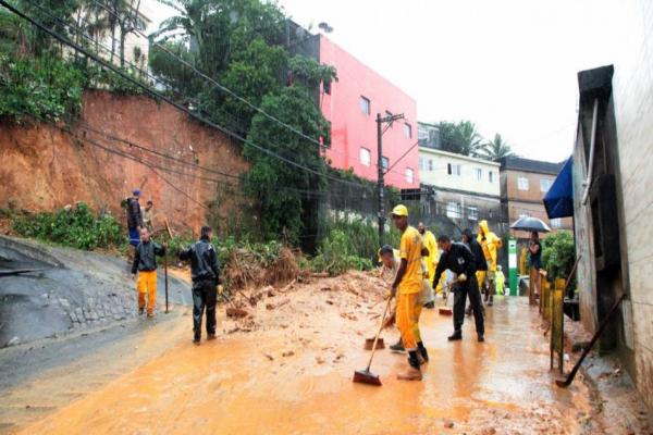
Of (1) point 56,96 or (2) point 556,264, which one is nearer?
(2) point 556,264

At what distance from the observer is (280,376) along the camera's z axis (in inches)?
214

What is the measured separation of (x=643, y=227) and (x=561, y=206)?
23.0ft

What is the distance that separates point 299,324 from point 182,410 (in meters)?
4.58

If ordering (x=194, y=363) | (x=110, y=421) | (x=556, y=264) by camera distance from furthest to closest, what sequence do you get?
1. (x=556, y=264)
2. (x=194, y=363)
3. (x=110, y=421)

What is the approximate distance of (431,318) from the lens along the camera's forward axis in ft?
33.4

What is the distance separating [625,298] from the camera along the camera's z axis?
4.74 metres

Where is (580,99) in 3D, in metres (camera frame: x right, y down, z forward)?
(3.14, -1.46, 5.81)

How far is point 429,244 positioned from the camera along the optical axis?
11.1 metres

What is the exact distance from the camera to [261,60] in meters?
21.7

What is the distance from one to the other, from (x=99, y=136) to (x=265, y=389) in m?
16.8

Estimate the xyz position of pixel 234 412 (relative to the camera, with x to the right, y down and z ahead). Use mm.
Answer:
(-844, 1794, 4312)

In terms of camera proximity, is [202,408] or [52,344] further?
[52,344]

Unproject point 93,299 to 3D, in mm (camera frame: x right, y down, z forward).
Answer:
(-4951, 1743, 9961)

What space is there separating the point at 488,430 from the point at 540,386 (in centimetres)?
159

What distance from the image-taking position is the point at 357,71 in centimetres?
2909

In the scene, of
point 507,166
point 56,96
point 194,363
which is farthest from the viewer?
point 507,166

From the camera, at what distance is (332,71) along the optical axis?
22.9 meters

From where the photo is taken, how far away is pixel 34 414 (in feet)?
14.3

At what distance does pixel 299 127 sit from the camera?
2070cm

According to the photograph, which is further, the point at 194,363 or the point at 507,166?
the point at 507,166

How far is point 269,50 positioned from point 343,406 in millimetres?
20098

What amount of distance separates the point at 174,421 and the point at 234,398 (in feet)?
2.41
